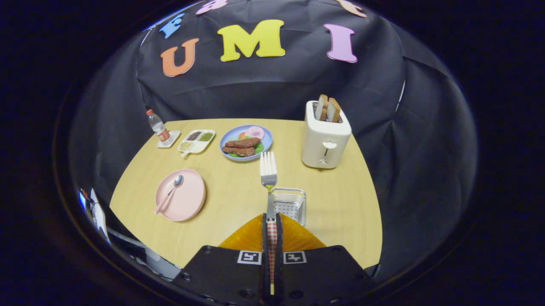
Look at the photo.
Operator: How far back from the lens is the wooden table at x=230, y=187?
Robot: 39.4 cm, roughly.
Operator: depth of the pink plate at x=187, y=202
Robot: It's about 33.7 cm away.
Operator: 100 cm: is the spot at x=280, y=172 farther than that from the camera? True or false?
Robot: False
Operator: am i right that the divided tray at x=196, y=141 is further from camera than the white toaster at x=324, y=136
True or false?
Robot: True
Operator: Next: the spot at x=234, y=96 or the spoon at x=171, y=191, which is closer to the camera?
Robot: The spoon at x=171, y=191 is in front.
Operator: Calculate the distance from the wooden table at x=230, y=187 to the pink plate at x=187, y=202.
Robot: Roughly 15.6 cm.
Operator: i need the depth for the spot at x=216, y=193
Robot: It's about 37.9 cm away.
